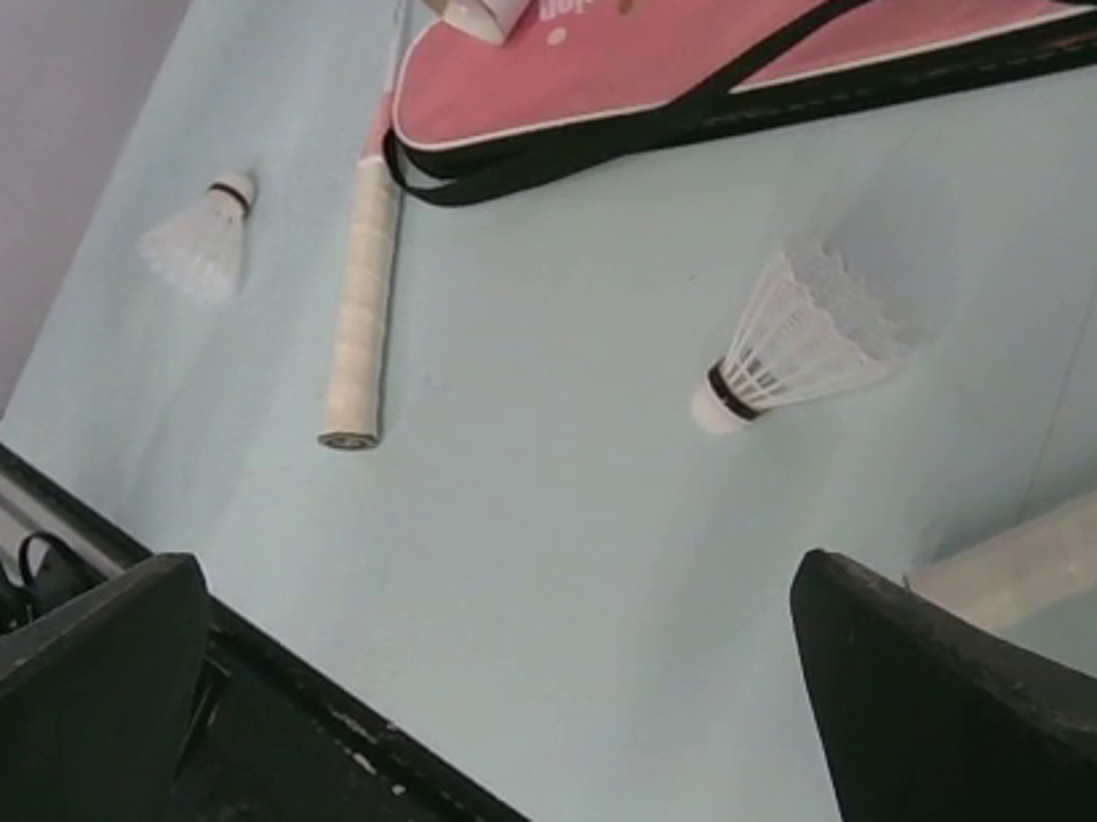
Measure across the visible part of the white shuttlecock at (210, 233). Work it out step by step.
Actual size ≈ 5.3 cm
Endpoints: (189, 206), (242, 273)
Size in pixels = √((242 - 189)² + (273 - 206)²) = 85 px
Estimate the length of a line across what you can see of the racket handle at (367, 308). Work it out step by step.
Actual size ≈ 15.5 cm
Endpoints: (347, 450), (388, 170)
Size in pixels = √((388 - 347)² + (450 - 170)²) = 283 px
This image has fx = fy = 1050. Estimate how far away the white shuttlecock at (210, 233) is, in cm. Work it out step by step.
Depth = focal length × actual size / size in pixels = 1050 × 5.3 / 85 = 65.5 cm
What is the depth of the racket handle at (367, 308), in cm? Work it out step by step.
Depth = focal length × actual size / size in pixels = 1050 × 15.5 / 283 = 57.5 cm
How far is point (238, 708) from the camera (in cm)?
53.8
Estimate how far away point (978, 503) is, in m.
0.354
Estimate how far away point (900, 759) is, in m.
0.109
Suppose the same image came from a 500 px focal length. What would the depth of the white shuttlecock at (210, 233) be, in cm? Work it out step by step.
Depth = focal length × actual size / size in pixels = 500 × 5.3 / 85 = 31.2 cm
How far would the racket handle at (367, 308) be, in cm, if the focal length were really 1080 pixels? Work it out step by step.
Depth = focal length × actual size / size in pixels = 1080 × 15.5 / 283 = 59.2 cm
